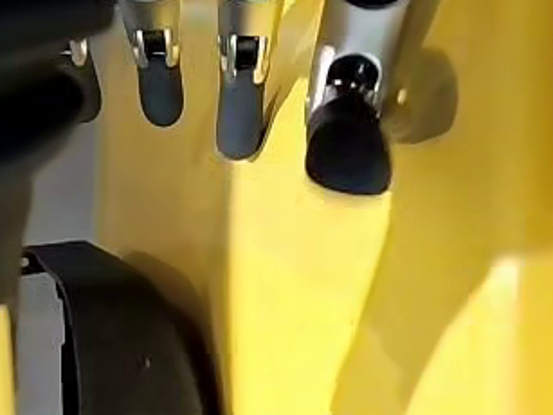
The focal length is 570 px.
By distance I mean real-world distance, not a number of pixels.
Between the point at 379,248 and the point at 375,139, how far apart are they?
29 mm

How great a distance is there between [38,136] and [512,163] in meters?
0.08

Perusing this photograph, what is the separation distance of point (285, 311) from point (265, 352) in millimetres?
18

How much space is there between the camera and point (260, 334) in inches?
6.80

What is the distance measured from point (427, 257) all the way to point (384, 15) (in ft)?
0.16

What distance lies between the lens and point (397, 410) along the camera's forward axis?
13.1 cm

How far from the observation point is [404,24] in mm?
121

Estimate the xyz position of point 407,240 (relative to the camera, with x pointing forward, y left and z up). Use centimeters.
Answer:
(12.6, -2.8, -0.7)

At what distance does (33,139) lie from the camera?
57mm

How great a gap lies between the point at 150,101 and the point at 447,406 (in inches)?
4.33

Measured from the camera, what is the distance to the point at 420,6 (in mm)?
120

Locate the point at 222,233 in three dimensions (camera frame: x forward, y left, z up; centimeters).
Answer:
(19.0, 1.8, -0.9)

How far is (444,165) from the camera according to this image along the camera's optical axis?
0.386ft

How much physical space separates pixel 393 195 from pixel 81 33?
3.37 inches

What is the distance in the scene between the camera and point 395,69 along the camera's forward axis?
0.12 meters

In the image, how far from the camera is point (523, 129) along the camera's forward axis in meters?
0.10

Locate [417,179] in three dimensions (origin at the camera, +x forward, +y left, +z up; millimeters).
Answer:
(123, -29, 6)

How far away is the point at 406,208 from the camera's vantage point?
12.6 centimetres
